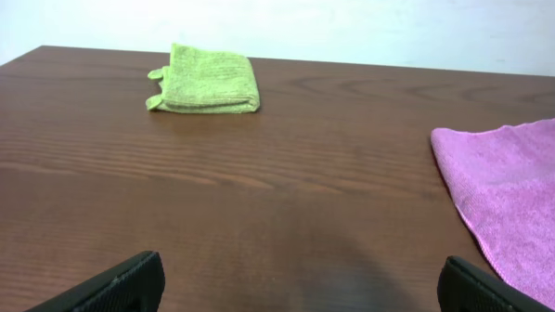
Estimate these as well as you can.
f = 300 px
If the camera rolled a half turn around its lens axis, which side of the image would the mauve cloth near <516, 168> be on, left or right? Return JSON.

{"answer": "left"}

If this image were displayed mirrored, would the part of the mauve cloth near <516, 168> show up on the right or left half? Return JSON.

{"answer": "left"}

